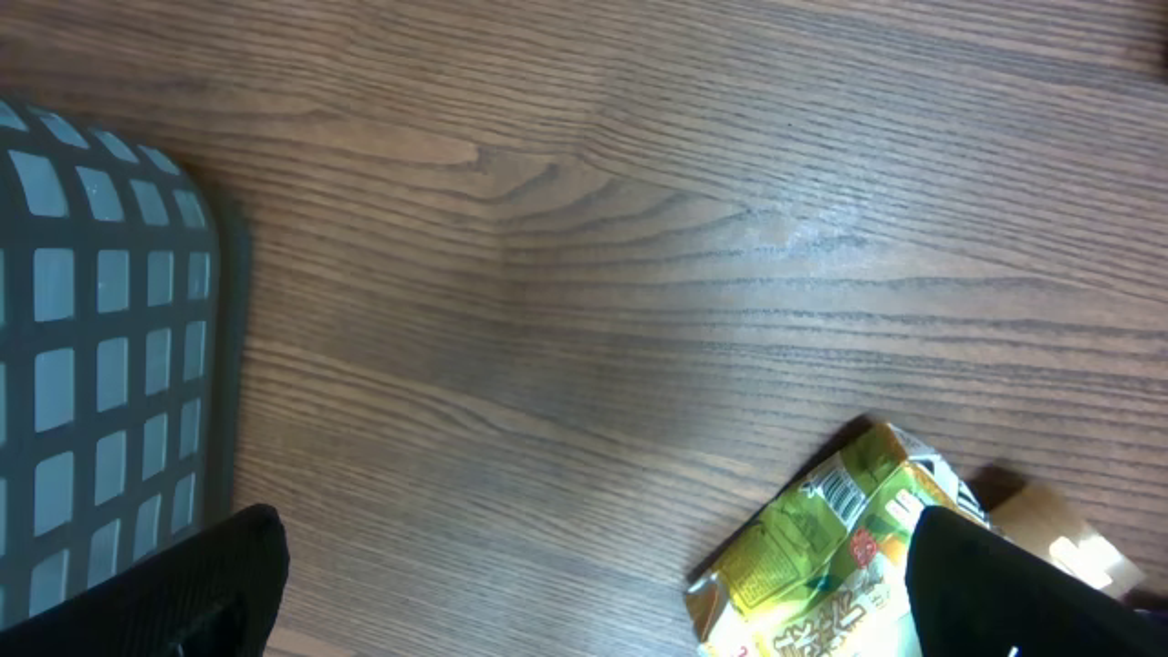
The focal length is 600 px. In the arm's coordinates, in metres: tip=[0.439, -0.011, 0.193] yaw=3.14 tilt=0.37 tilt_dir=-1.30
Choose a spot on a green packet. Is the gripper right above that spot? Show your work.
Green packet: pixel (796, 595)
Where the gripper would land: (626, 358)
Gap right in the picture ≈ 0.078 m
Gap up in the picture ≈ -0.097 m
Picture right, in the arm's axes = (cos(yaw), sin(yaw)) = (cos(3.14), sin(3.14)) = (-1.000, 0.002)
Picture up, in the arm's axes = (-sin(yaw), cos(yaw)) = (-0.002, -1.000)
Move = gap right · picture right + gap up · picture up = 0.078 · (-1.000, 0.002) + (-0.097) · (-0.002, -1.000) = (-0.078, 0.097) m
New position = tip + move = (0.439, -0.011) + (-0.078, 0.097) = (0.361, 0.086) m
Distance to move = √((-0.078)² + 0.097²) = 0.124 m
Lined up (within 0.02 m)? 0.124 ≥ 0.02, so no
